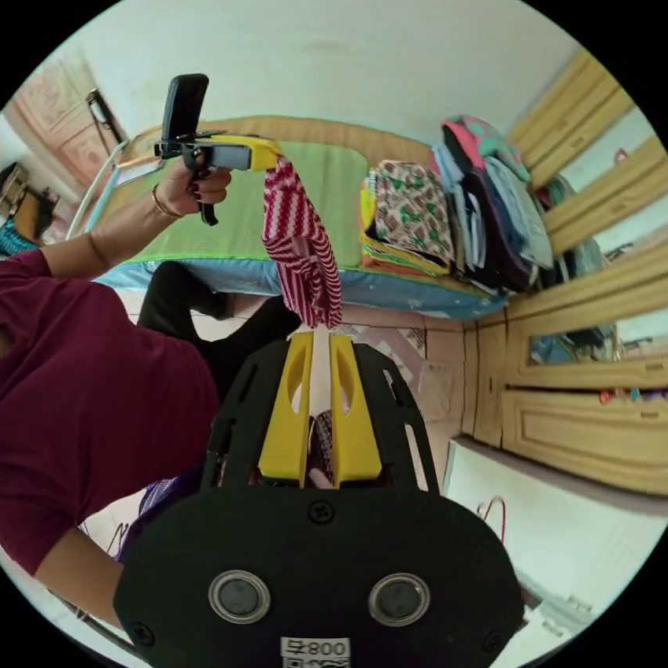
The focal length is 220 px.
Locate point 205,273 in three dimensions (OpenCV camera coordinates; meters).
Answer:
(-0.651, -0.315, 1.002)

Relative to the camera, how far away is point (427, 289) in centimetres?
111.5

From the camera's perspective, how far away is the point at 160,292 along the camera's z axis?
66.9 cm

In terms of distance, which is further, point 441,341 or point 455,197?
point 441,341

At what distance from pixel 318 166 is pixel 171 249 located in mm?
940

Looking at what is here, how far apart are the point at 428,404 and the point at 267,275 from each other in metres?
1.571

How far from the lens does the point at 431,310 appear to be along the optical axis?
139.1 centimetres

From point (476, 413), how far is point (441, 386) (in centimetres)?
39.2

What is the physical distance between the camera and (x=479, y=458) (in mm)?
1360

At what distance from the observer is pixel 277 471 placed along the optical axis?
58 millimetres

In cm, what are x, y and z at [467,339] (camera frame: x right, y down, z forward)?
(123.9, 4.3, 186.1)

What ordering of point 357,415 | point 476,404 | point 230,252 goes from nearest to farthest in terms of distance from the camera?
point 357,415, point 230,252, point 476,404

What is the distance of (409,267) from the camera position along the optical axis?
3.298ft

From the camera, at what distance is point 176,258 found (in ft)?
2.780

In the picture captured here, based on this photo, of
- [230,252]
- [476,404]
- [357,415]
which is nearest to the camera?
[357,415]

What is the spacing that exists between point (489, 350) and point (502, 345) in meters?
0.149

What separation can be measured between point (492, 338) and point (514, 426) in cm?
69.6

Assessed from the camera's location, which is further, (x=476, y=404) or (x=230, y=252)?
(x=476, y=404)

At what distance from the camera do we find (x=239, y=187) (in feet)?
3.184

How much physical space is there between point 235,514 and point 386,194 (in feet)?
3.247

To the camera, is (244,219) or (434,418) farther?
(434,418)

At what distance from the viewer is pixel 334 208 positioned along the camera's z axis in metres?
1.072

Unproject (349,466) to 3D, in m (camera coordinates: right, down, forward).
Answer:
(0.005, 0.040, 0.060)
